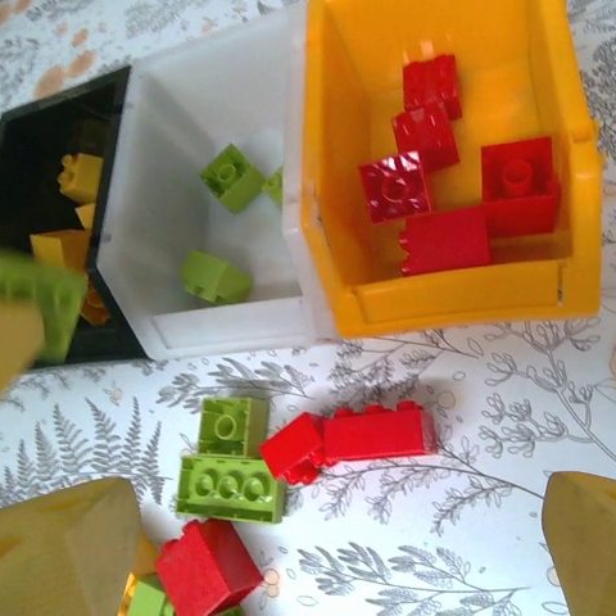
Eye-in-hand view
Should a stitched panorama frame go on the left or right edge to reveal more space on the side of the gripper opposite the small light green lego at (232, 179)? Return JSON.
Answer: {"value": "right"}
With pixel rows counted downward from the top edge, which has the larger row number, the red lego at (207, 570) or the small light green lego at (232, 179)? Return JSON.
Answer: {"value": "the red lego"}
To move the red lego at (207, 570) off the picture by the shortest route, should it be slid left or right? Return JSON.
Answer: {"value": "left"}
